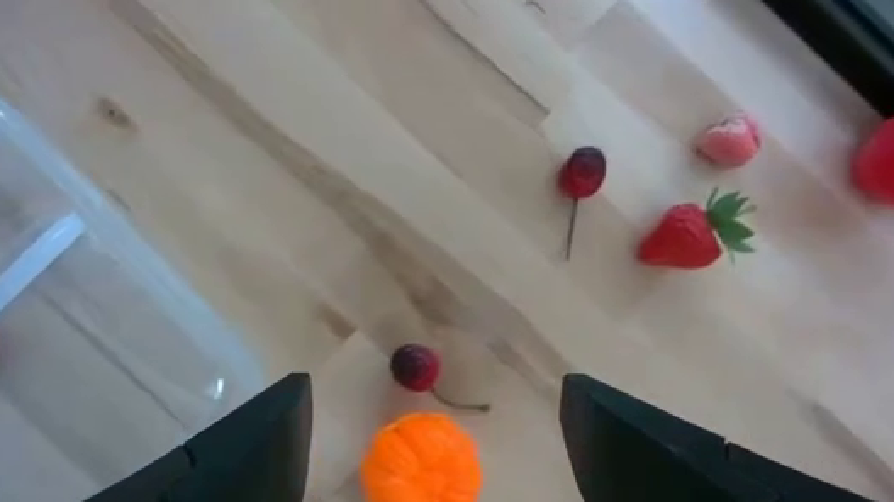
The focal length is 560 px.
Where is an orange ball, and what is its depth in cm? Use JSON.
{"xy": [423, 475], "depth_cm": 22.4}
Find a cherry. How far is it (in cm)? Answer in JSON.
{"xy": [414, 365], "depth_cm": 24.4}
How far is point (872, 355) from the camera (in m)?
0.281
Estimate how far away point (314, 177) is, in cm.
26.6
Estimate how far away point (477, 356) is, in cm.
26.6
